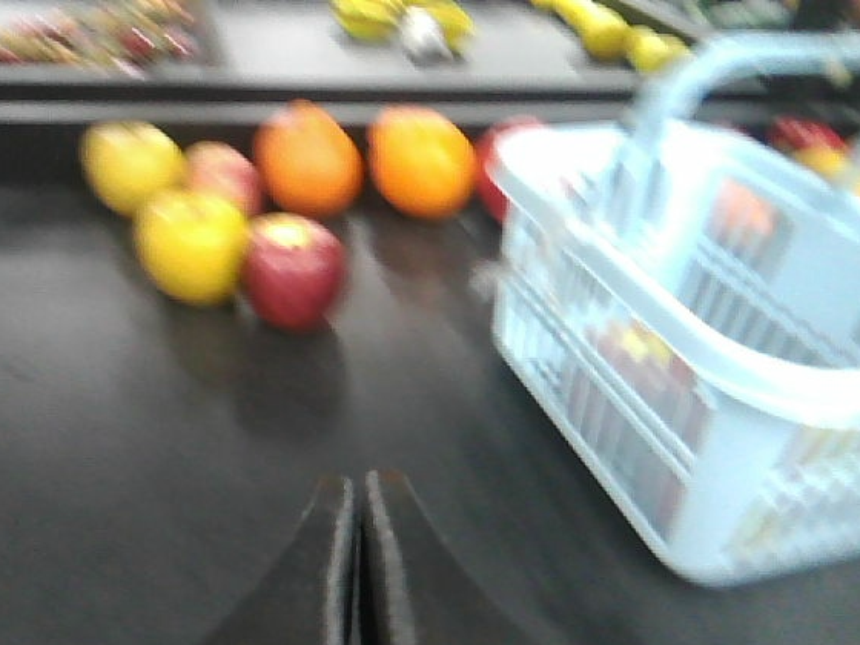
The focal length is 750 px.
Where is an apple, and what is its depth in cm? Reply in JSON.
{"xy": [294, 272], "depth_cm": 53.6}
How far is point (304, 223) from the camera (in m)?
0.574
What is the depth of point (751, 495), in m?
0.362
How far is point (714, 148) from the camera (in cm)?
52.7
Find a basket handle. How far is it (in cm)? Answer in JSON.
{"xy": [734, 57], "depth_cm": 34.0}
